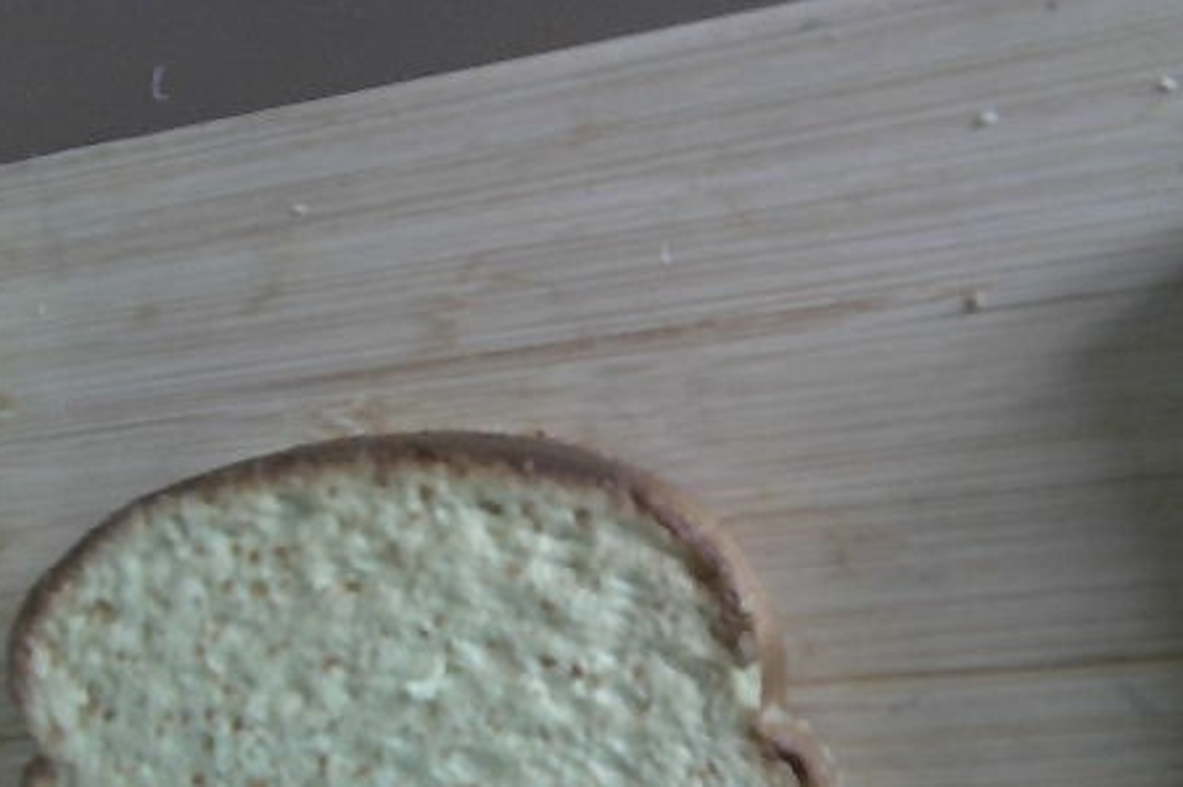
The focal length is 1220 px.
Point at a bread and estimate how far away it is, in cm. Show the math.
Location: (421, 748)
Endpoints: (38, 743), (814, 743)
Size in the image = 814 − 38 = 776 px
Actual size ≈ 10.3 cm
Distance from the camera = focal length × actual size / size in the image = 1220 × 10.3 / 776 = 16.2 cm
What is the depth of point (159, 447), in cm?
17.2
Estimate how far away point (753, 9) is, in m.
0.17
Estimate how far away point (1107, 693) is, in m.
0.15
